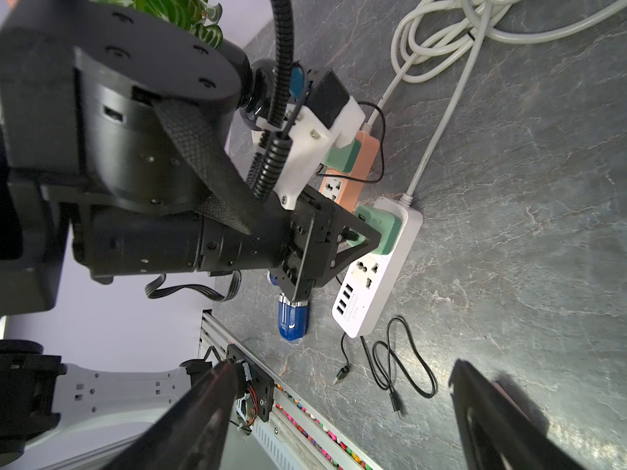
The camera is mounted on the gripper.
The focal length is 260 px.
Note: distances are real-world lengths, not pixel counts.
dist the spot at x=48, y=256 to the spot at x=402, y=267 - 280 mm.
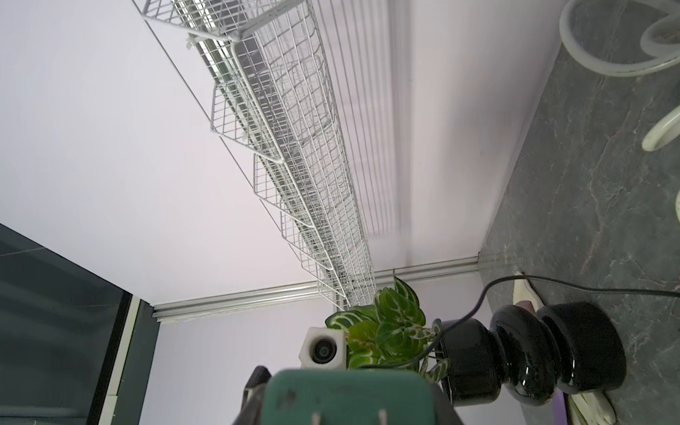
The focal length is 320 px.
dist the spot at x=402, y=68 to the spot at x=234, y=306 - 760 mm.
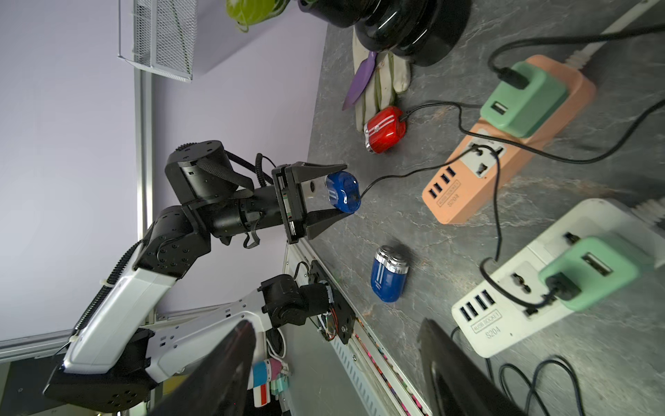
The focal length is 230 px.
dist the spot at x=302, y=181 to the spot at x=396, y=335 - 260 mm.
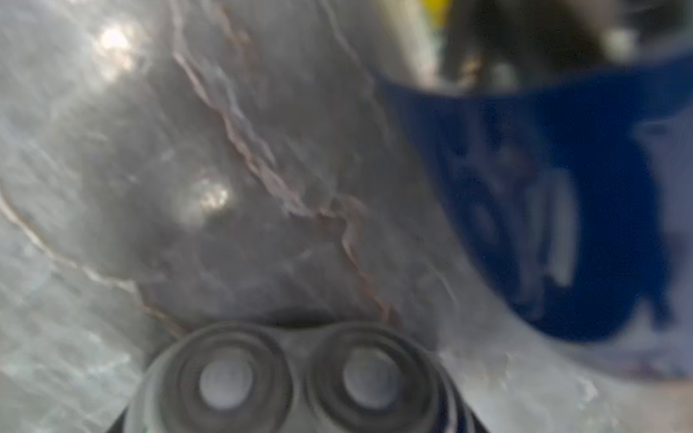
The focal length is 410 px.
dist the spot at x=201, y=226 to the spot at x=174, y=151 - 14 mm.
